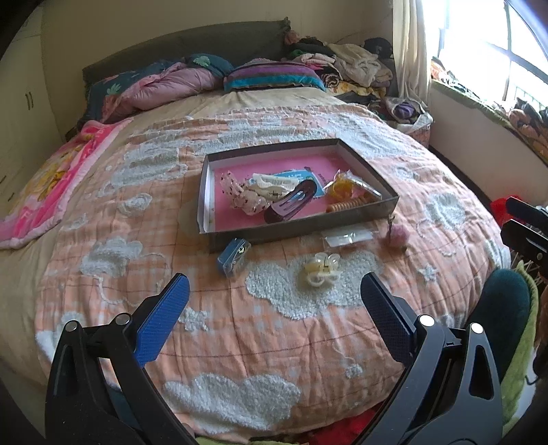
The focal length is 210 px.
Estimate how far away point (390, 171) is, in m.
0.410
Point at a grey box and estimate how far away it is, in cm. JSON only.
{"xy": [381, 209], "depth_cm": 29.4}
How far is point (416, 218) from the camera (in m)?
0.312
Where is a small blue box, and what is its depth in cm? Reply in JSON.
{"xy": [231, 262], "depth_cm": 23.2}
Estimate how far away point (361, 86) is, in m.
1.427
